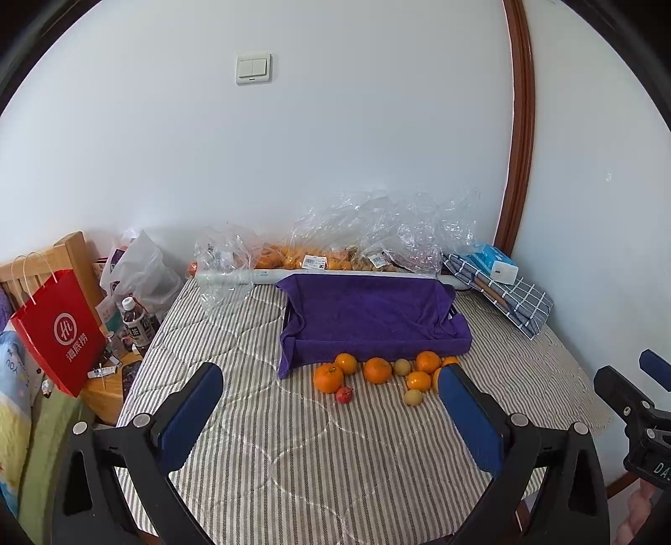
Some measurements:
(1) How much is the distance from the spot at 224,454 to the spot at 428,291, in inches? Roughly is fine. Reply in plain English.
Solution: The real-world distance between the spot at 224,454 and the spot at 428,291 is approximately 20 inches.
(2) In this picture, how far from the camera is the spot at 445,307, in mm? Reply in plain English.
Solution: Looking through the camera, the spot at 445,307 is about 491 millimetres away.
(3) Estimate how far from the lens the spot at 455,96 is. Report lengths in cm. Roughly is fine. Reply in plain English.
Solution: The camera sees the spot at 455,96 at a depth of 51 centimetres.
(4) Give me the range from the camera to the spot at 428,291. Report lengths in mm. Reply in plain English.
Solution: Along the camera's viewing axis, the spot at 428,291 is 550 millimetres out.
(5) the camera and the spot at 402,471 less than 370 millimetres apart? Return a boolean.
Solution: true
